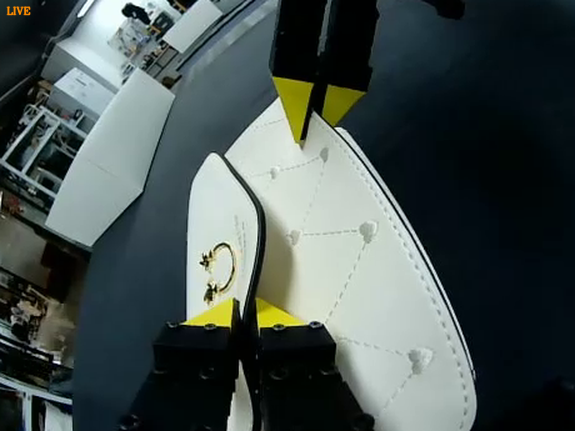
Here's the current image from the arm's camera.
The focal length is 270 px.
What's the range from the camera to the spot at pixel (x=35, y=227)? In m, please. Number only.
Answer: 1.950
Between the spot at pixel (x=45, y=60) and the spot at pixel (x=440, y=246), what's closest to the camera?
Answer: spot at pixel (x=440, y=246)
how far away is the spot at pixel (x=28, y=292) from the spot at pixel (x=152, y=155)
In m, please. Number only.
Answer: 3.514
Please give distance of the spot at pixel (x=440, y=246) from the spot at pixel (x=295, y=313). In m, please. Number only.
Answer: 0.088
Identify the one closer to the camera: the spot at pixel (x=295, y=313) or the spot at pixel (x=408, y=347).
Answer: spot at pixel (x=408, y=347)
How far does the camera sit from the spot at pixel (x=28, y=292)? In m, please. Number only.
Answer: 2.025
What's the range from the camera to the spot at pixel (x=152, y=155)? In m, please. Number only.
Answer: 0.498
